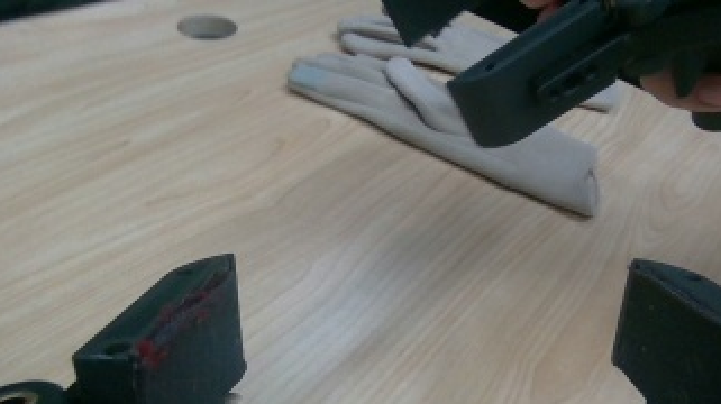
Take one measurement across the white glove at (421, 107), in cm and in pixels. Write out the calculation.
Real size ≈ 22.8 cm
Edge pixels: (313, 58), (595, 187)
Size in the image = √((595 − 313)² + (187 − 58)²) = 310 px
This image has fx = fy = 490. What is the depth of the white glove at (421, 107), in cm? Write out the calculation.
Distance = focal length × real size / size in the image = 490 × 22.8 / 310 = 36.0 cm
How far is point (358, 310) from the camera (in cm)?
24.2
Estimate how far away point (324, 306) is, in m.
0.241
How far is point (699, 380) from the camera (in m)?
0.078
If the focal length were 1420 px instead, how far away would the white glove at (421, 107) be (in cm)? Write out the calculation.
Distance = focal length × real size / size in the image = 1420 × 22.8 / 310 = 104.4 cm
